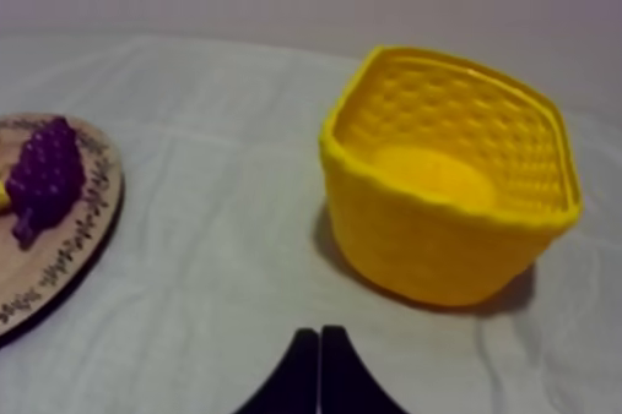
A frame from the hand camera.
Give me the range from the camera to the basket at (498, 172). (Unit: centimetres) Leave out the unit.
44.1

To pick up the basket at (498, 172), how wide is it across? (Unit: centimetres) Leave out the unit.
16.0

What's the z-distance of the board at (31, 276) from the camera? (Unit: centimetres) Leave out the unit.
29.7

